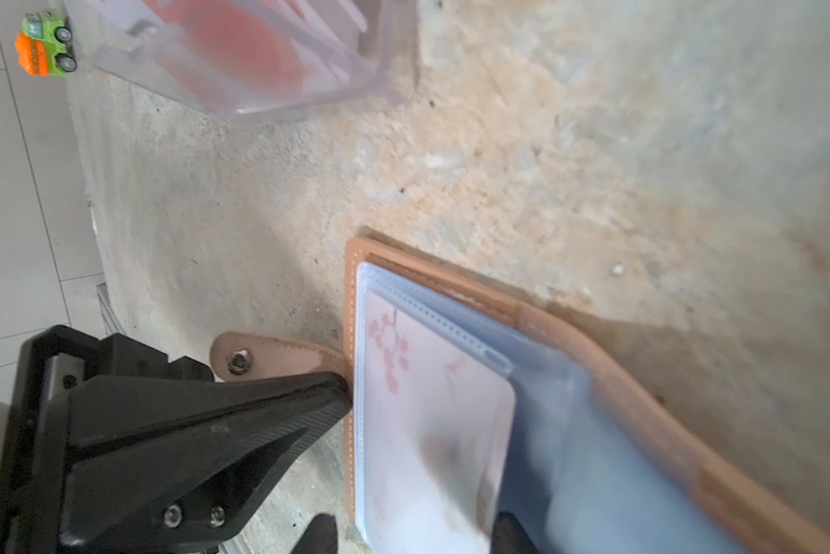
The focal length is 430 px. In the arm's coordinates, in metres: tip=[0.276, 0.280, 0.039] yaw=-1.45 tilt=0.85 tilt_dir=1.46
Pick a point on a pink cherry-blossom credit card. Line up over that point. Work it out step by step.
Pink cherry-blossom credit card: pixel (431, 443)
Where the gripper would land: (475, 484)
Offset right in the picture ≈ -0.016 m
Offset up in the picture ≈ 0.003 m
Picture right, in the arm's axes = (cos(yaw), sin(yaw)) = (cos(-1.45), sin(-1.45)) = (0.121, -0.993)
Picture up, in the arm's axes = (-sin(yaw), cos(yaw)) = (0.993, 0.121)
Move = offset right × picture right + offset up × picture up = -0.016 × (0.121, -0.993) + 0.003 × (0.993, 0.121) = (0.001, 0.016) m
Target = tip + move = (0.276, 0.280) + (0.001, 0.016) = (0.277, 0.296) m
Length of the move = √(0.001² + 0.016²) = 0.016 m
Lined up before the move (within 0.02 m)? 0.016 < 0.02, so yes
